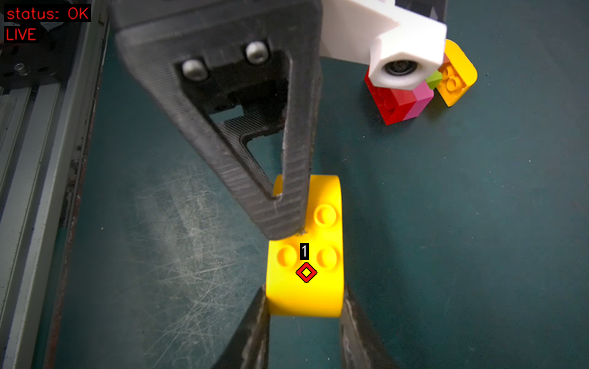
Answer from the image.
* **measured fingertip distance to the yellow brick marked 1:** 0.7 inches.
